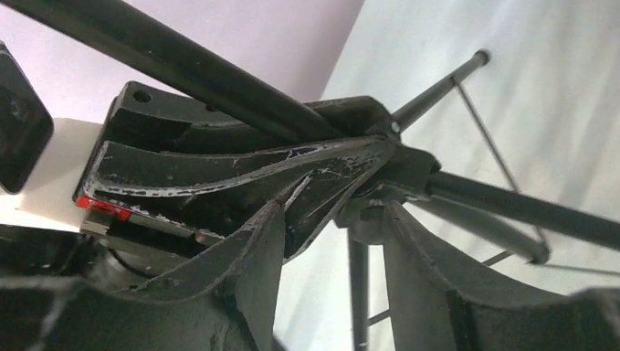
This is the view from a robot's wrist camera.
Estimate the distance that separates the spot at pixel [15, 199] and the spot at pixel [273, 285].
A: 4.6 inches B: 9.6 inches C: 1.1 inches D: 2.2 inches
A
The spot at pixel [15, 199] is how far from the camera?
A: 11.0 inches B: 18.8 inches C: 31.9 inches D: 6.5 inches
D
Which one is closer to the lens, the spot at pixel [64, 212] or the spot at pixel [582, 124], in this image?
A: the spot at pixel [64, 212] B: the spot at pixel [582, 124]
A
